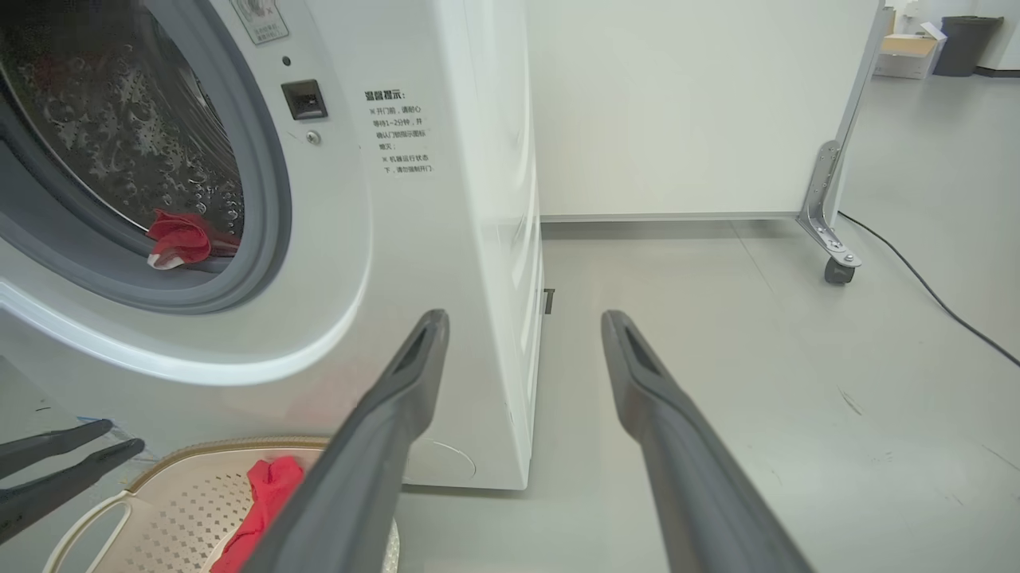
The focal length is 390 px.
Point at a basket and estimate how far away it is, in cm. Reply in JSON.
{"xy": [186, 502], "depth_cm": 42.1}
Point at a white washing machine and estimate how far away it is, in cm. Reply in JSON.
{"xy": [313, 120], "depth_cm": 23.4}
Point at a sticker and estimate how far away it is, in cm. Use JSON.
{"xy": [402, 156], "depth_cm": 22.5}
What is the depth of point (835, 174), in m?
0.774
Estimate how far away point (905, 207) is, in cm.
96.8
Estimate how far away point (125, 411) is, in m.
0.442
